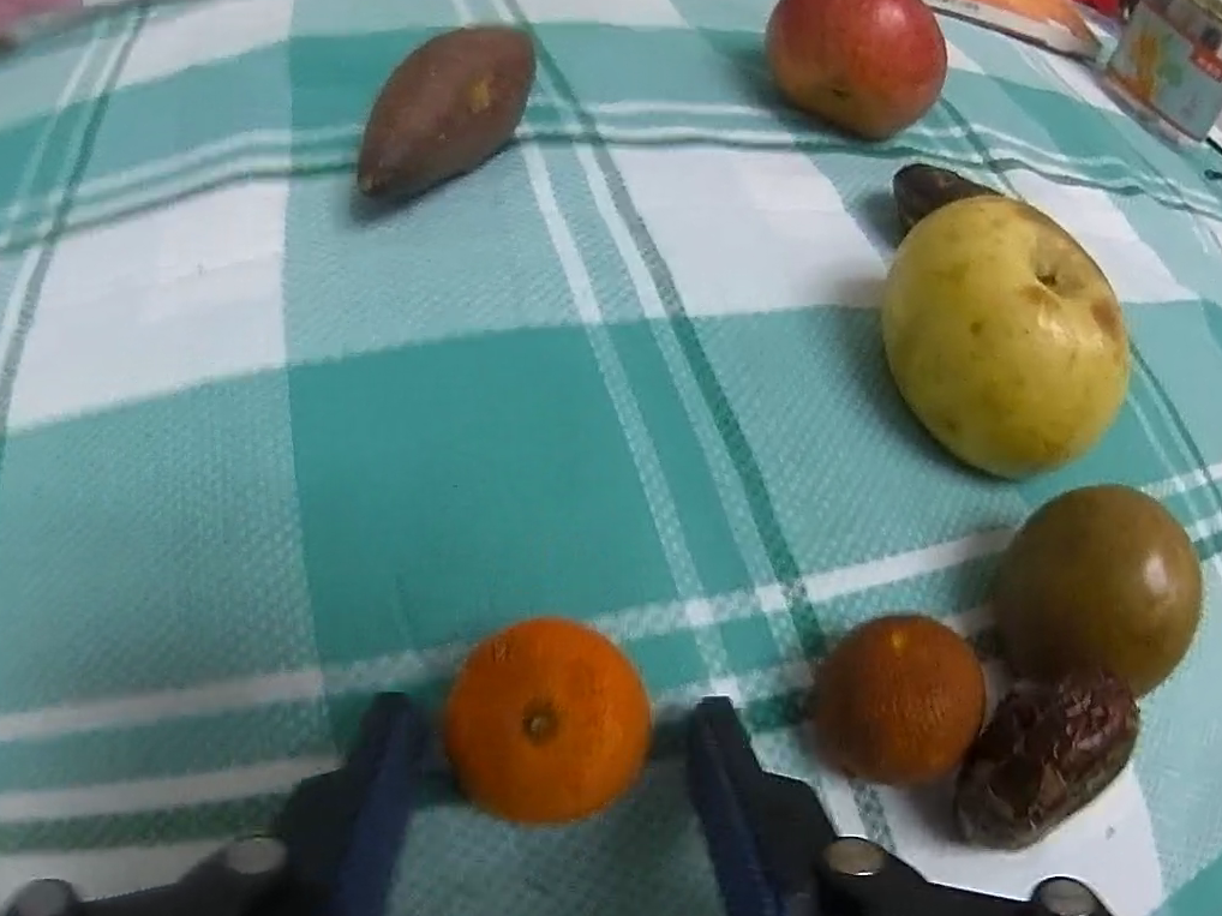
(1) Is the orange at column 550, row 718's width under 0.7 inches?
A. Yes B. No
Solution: B
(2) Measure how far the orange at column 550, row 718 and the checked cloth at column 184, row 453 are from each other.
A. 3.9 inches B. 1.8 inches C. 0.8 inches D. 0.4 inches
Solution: A
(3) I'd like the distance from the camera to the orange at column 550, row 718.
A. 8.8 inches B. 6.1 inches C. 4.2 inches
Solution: C
